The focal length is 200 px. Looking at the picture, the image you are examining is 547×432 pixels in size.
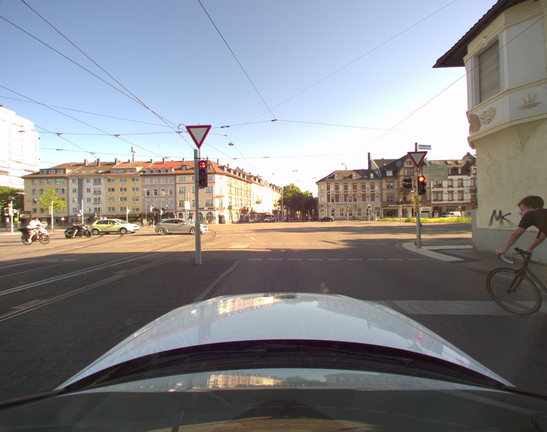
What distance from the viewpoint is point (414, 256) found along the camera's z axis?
7.37 m

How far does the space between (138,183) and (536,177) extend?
70.9m

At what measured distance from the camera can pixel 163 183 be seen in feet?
191

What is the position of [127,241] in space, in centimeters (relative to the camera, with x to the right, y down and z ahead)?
(-938, 168, 1285)

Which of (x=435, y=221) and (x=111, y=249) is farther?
(x=435, y=221)

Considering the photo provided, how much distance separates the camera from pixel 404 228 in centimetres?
2027

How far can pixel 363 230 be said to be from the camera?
18.5 metres

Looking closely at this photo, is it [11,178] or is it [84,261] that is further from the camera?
[11,178]

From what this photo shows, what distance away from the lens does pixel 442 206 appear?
5735 centimetres

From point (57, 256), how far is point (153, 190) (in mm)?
57785

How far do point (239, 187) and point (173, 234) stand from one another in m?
51.7

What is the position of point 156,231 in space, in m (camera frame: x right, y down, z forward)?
(-10.01, 1.38, 17.02)

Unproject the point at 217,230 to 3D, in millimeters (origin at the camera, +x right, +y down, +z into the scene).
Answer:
(-6358, 1677, 21845)

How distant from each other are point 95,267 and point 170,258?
203 cm

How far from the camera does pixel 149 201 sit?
58.4 metres

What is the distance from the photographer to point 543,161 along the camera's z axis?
5.62 m

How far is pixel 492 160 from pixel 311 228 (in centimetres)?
1546

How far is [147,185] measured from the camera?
58442mm

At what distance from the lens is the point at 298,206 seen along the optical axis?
74.7 meters

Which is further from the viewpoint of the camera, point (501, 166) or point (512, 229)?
point (501, 166)

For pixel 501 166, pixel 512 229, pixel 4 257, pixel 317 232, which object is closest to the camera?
pixel 512 229

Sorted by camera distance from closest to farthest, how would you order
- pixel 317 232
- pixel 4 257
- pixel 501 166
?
pixel 501 166, pixel 4 257, pixel 317 232

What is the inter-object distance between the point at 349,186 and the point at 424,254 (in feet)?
173
